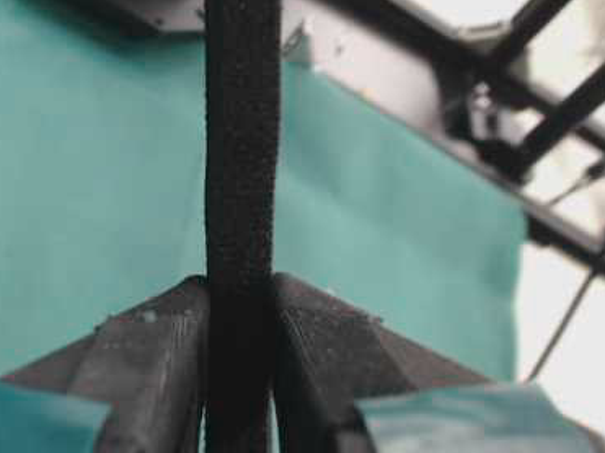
| the spot at pixel <124, 329> camera distance | 0.115 m |
| the spot at pixel <326, 307> camera distance | 0.126 m |
| the spot at pixel <353, 347> camera distance | 0.110 m |
| the spot at pixel <415, 62> camera distance | 0.839 m |
| the spot at pixel <403, 370> camera distance | 0.103 m |
| the spot at pixel <167, 17> camera distance | 0.622 m |
| distance camera to the spot at pixel <336, 401> | 0.094 m |
